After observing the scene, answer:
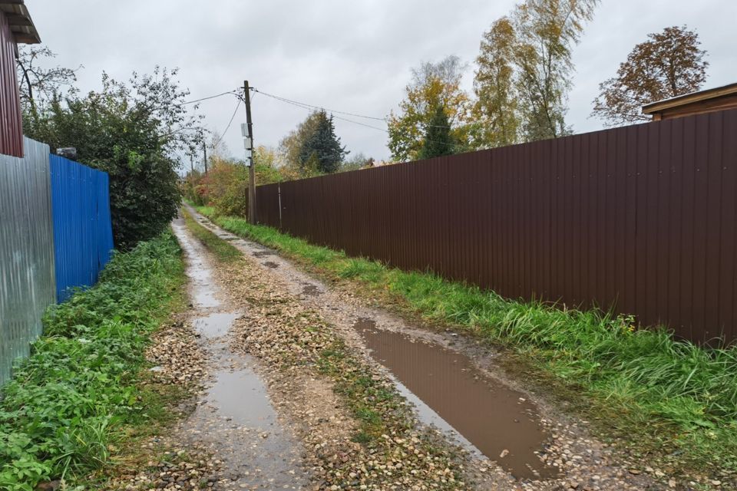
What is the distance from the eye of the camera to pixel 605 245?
481cm

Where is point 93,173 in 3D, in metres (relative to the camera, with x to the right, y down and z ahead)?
(-4.65, -1.22, 8.16)

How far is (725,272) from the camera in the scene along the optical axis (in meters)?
3.84

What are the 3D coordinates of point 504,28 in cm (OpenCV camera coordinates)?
(788, -1258, 2795)

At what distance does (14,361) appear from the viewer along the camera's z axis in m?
3.82

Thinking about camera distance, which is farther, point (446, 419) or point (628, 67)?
point (628, 67)

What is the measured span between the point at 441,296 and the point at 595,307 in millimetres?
2161

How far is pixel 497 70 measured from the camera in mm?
28719

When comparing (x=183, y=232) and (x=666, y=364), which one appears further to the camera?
(x=183, y=232)

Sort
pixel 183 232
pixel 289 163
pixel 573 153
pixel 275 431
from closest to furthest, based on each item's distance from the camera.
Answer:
pixel 275 431
pixel 573 153
pixel 183 232
pixel 289 163

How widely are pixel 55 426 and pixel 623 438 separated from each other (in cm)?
354

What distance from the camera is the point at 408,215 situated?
854 centimetres

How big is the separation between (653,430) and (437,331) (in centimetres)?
276

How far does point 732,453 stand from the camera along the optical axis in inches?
111

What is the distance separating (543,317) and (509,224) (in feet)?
4.78

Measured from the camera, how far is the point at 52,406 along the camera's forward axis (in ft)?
10.1

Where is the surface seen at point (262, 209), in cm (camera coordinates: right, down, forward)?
(-444, -154, 2036)

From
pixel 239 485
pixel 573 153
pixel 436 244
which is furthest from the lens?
pixel 436 244

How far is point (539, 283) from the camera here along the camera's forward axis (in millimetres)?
5641

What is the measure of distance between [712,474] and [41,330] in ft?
18.1

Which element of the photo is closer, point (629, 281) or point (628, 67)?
point (629, 281)

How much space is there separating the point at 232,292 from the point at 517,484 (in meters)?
6.27

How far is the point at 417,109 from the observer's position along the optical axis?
123 feet
